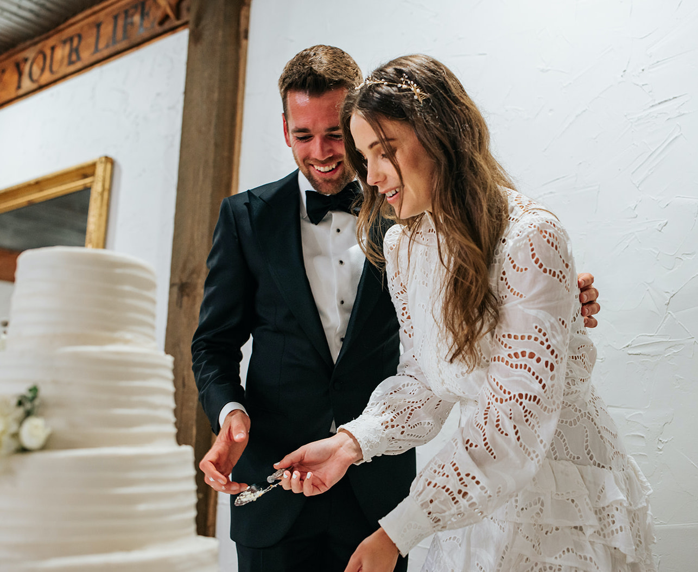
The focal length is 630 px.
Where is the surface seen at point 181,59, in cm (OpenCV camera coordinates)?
(-85, -114, 317)

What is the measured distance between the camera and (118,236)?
10.7 ft

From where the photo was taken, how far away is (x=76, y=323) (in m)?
0.78

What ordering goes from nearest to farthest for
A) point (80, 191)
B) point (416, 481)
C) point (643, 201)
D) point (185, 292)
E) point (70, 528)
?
point (70, 528)
point (416, 481)
point (643, 201)
point (185, 292)
point (80, 191)

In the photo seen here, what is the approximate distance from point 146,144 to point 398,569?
8.28 ft

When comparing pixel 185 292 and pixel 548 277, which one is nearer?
pixel 548 277

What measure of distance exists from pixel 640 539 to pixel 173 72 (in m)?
2.97

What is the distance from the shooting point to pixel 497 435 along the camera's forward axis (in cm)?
97

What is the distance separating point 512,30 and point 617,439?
1.57m

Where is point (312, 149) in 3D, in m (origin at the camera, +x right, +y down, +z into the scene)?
(-0.09, -0.35, 1.60)

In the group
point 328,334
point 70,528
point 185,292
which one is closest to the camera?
point 70,528

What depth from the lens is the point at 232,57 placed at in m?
2.86

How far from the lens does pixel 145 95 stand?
3293 millimetres

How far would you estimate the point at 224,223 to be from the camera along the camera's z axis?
5.42 feet

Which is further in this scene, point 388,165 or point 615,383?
point 615,383

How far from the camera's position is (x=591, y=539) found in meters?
0.99

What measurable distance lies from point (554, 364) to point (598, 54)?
1.40 m

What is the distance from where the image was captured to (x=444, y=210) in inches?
43.4

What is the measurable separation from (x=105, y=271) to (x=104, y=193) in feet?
9.04

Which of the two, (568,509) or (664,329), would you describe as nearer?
(568,509)

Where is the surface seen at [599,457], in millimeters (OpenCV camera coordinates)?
(428, 292, 1067)

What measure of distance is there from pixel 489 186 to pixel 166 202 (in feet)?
7.53

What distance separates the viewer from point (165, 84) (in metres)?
3.21
